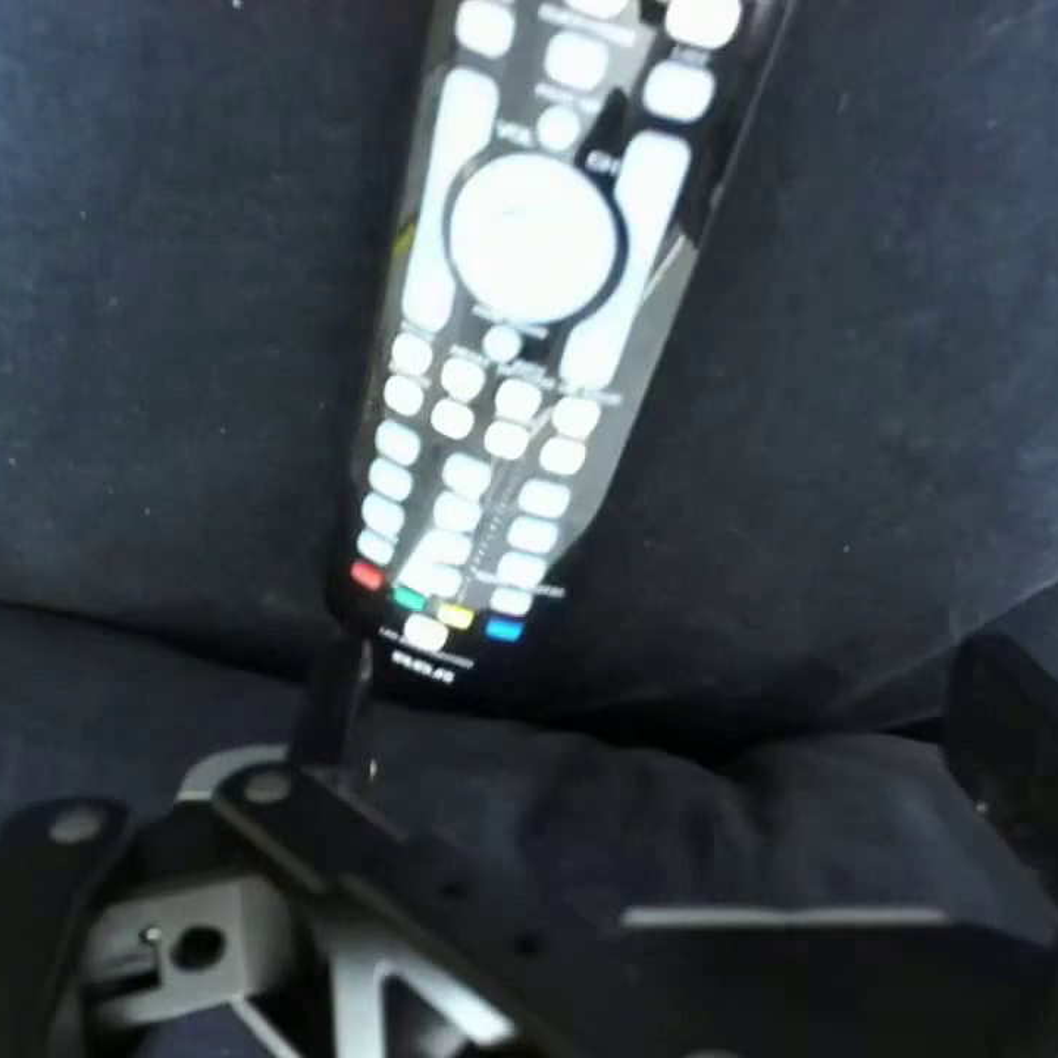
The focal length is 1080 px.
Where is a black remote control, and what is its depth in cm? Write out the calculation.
Position in the image: (531, 237)
Edges: (395, 259), (657, 358)
Size in the image = sqrt((657 - 395)^2 + (358 - 259)^2) = 280 px
Real size: about 4.6 cm
Distance from the camera = focal length * real size / size in the image = 1080 * 4.6 / 280 = 17.7 cm
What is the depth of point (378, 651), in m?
0.237
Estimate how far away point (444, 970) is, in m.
0.083
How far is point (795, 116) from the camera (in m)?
0.177
